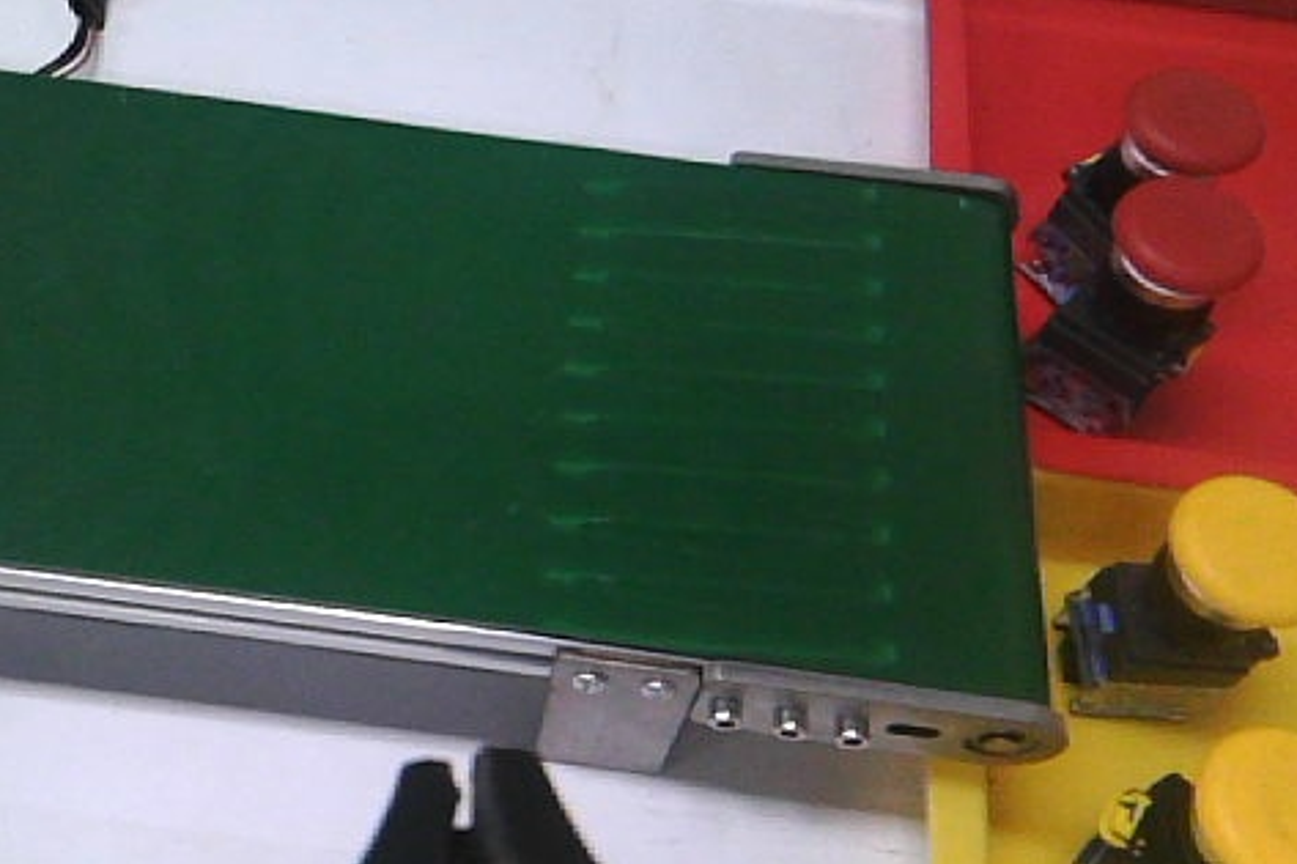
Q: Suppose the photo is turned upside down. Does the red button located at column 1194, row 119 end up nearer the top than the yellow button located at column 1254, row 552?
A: no
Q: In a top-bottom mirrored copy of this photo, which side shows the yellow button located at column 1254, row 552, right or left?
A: right
